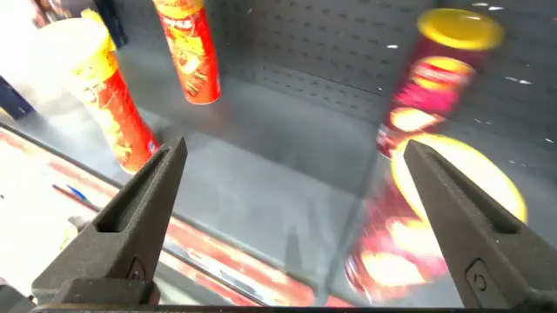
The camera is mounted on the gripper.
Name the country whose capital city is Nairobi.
Kenya
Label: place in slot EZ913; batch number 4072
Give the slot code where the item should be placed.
The item should be placed in slot EZ913.
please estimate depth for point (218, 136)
~492 mm
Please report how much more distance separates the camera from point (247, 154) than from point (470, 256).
~389 mm
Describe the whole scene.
A grey shelf with a perforated back panel holds several tall, cylindrical containers in red, orange and dark red, some with yellow lids. The dark gripper fingers reach in from the bottom of the view. The containers on the right look blurry, and the left edge is very bright.
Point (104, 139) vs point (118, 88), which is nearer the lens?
point (118, 88)
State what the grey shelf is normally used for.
Holding and displaying items
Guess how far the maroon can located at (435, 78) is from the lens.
~326 mm
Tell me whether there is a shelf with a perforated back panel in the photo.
Yes, there is a shelf with a perforated back panel.
